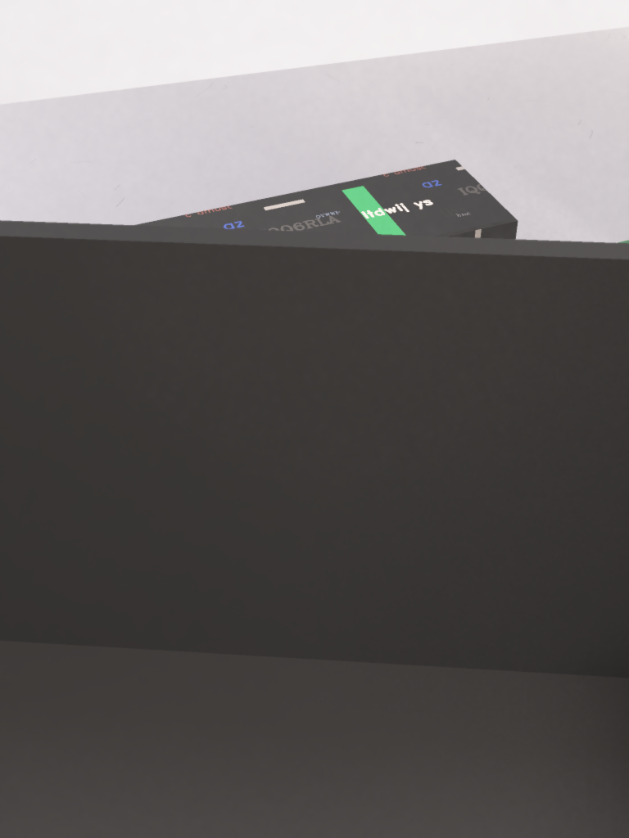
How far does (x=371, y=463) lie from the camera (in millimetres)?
235

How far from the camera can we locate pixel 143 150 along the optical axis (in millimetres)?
482

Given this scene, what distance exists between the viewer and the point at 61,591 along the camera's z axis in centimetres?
26.9

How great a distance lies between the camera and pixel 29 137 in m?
0.492

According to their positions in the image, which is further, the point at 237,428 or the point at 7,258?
the point at 237,428

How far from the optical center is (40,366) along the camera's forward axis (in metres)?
0.225

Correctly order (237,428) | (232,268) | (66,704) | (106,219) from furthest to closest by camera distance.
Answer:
1. (106,219)
2. (66,704)
3. (237,428)
4. (232,268)

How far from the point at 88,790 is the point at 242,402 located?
3.76 inches

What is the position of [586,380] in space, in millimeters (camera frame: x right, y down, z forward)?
(51, -7, 217)

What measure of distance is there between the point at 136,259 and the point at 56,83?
2.050 meters

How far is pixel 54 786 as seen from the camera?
0.253 meters

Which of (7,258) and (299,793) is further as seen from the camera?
(299,793)

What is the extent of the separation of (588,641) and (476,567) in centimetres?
3.6

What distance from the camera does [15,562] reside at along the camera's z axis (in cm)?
26.4

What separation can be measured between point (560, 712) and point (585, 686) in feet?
0.033

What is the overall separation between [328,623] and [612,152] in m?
0.290

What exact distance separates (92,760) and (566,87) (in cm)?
39.0

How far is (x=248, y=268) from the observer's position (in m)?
0.206

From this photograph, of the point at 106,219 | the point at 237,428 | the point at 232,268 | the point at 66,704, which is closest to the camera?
the point at 232,268

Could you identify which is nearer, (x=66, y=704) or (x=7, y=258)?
(x=7, y=258)

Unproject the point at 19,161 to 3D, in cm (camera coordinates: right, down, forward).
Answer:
(-12.2, -10.7, 47.5)

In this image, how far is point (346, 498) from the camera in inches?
9.52

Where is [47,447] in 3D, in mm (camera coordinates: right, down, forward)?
(-55, 6, 239)
